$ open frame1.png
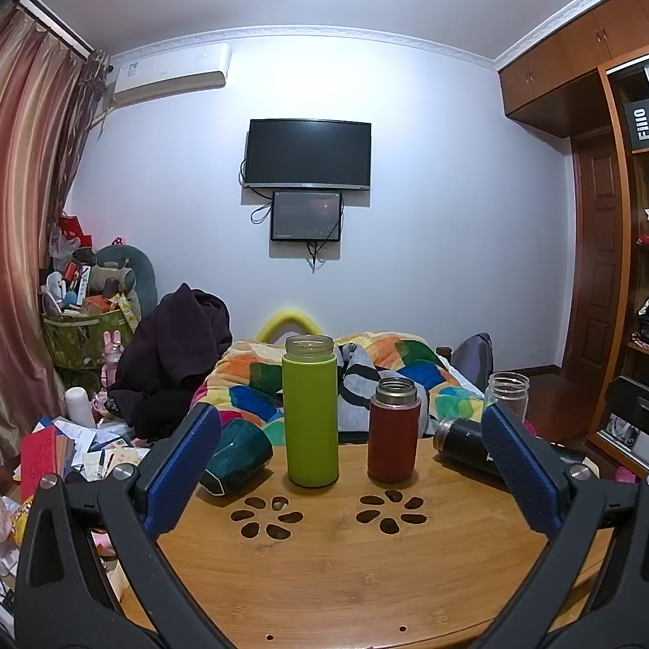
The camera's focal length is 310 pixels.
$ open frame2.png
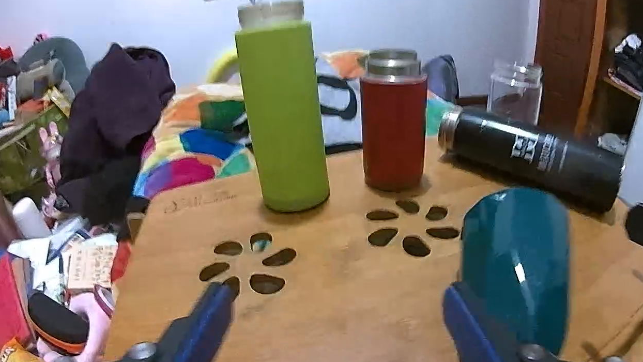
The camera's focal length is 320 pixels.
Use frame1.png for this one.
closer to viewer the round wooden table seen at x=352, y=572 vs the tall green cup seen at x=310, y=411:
The round wooden table.
